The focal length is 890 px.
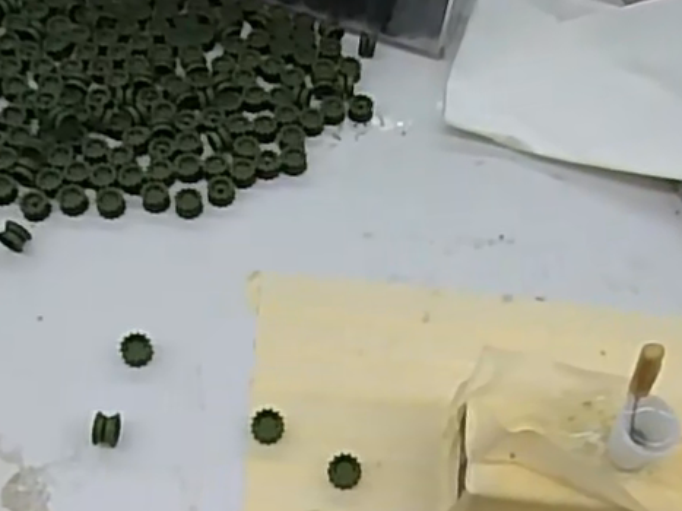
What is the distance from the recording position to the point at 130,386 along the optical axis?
25.2cm

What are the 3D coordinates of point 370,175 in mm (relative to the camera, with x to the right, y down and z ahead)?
(10, -26, 293)

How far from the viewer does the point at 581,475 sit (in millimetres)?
207

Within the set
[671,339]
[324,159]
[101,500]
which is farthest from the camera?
[324,159]

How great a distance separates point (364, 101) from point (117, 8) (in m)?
0.095

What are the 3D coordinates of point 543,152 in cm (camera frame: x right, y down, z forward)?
(6.8, -3.5, 29.8)

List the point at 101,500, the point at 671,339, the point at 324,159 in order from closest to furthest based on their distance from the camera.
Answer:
the point at 101,500
the point at 671,339
the point at 324,159

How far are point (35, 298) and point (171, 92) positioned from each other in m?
0.082

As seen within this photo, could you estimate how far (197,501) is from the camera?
0.237 metres

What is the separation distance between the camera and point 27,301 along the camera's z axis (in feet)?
0.870

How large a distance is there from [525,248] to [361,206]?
54mm

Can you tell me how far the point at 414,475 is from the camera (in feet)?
0.792

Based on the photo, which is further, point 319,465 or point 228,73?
point 228,73

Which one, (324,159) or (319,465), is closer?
(319,465)

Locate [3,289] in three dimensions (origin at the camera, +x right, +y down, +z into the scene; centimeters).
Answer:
(-9.9, 1.0, 26.7)

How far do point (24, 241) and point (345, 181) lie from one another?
0.100m

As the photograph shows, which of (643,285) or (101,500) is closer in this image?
(101,500)

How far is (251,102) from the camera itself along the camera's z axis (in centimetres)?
30.0

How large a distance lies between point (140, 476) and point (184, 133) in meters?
0.111

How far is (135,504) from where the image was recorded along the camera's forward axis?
0.775 feet

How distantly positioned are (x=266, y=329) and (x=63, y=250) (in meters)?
0.067

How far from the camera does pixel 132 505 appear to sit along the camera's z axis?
0.236 meters

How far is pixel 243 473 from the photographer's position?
0.242m
